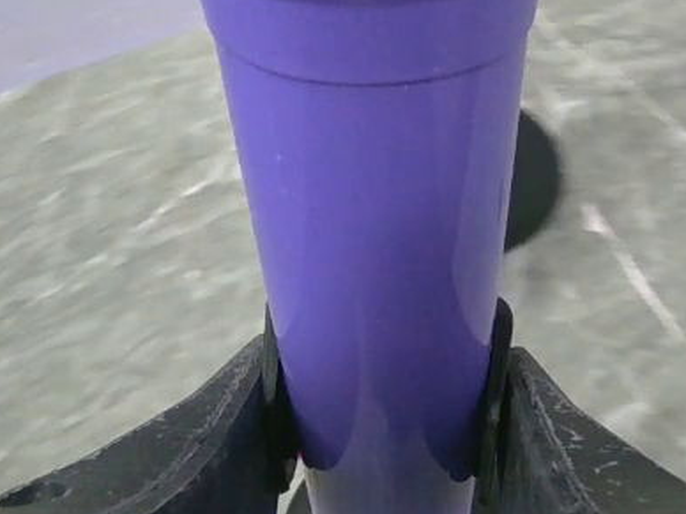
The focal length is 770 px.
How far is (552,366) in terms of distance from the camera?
0.377 m

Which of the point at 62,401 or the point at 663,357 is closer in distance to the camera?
the point at 663,357

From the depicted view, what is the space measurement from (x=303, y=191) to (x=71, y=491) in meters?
0.040

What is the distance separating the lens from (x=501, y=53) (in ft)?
0.269

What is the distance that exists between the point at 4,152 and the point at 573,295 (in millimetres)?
389

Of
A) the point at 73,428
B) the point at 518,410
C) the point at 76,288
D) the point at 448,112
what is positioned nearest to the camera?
the point at 448,112

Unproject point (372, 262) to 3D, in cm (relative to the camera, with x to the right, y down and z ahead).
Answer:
(0.4, 0.1, 9.6)

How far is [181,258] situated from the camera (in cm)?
46.2

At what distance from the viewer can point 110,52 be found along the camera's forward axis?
1.921 ft

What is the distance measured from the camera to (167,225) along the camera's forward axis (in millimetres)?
478

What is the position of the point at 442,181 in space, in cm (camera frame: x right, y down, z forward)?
(1.2, -0.9, 8.9)

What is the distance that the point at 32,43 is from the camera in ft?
1.864

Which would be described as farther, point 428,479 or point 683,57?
point 683,57

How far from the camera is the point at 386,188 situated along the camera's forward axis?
88mm

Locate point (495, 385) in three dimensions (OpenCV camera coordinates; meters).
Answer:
(0.027, 0.022, 0.130)

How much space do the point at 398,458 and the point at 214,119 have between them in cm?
42.9

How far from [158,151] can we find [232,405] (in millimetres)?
432

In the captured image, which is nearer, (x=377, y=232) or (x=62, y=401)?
(x=377, y=232)

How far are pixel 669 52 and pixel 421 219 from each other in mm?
465

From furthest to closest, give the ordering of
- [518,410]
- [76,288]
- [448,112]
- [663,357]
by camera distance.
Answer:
[76,288], [663,357], [518,410], [448,112]

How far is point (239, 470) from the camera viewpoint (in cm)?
10.6

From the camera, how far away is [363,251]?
0.311 ft

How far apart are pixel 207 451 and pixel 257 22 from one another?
5.0cm
